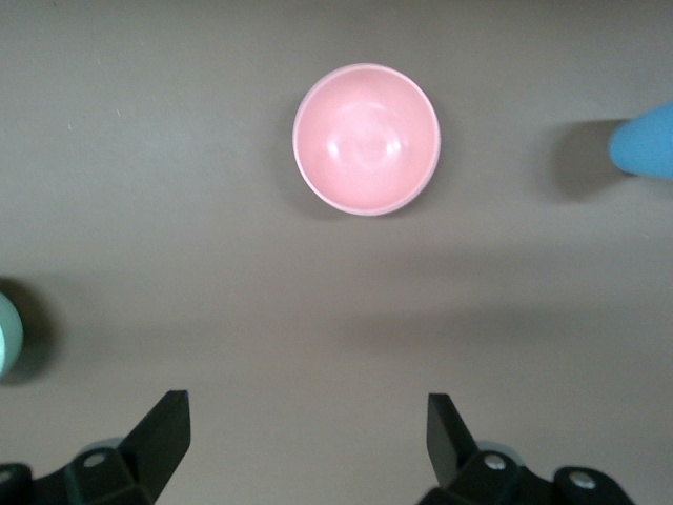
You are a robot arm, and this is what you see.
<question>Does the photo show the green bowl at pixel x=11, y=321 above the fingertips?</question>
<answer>yes</answer>
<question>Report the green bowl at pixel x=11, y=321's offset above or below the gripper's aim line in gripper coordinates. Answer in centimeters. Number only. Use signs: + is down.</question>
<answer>4.6</answer>
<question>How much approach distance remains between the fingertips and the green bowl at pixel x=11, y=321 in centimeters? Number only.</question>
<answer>27.7</answer>
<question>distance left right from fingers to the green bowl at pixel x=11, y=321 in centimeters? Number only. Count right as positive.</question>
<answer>-34.5</answer>
